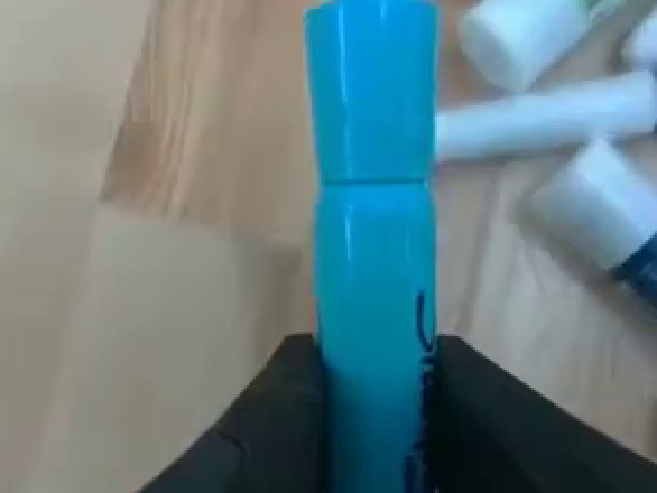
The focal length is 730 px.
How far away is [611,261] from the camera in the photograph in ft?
0.43

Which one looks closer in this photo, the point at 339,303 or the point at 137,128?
the point at 339,303

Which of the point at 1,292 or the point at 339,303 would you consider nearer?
the point at 339,303

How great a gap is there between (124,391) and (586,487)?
10.3 centimetres

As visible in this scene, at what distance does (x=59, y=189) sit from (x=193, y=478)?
0.10 metres

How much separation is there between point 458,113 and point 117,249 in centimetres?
7.3

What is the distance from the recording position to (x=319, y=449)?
0.08 meters

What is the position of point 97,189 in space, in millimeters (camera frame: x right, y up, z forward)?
(-48, 12, 148)

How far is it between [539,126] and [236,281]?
66 millimetres

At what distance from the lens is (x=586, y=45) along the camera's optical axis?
14.8 centimetres

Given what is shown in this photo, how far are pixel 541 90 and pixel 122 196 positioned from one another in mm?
88

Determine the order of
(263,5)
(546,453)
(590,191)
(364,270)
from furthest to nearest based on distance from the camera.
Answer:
(263,5)
(590,191)
(364,270)
(546,453)

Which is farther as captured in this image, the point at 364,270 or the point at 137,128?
the point at 137,128

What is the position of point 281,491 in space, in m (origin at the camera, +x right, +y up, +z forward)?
(-0.004, -0.021, 0.062)

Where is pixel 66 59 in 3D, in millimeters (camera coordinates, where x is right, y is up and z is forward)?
(-56, 40, 151)

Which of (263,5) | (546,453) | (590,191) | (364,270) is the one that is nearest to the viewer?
(546,453)

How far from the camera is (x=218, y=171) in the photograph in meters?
0.15

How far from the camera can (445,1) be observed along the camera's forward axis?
15.1 centimetres

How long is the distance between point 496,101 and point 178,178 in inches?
2.56

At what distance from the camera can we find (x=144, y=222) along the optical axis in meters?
0.15

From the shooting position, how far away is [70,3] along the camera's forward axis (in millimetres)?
152

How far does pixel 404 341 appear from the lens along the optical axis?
93 mm

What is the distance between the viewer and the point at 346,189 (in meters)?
0.09
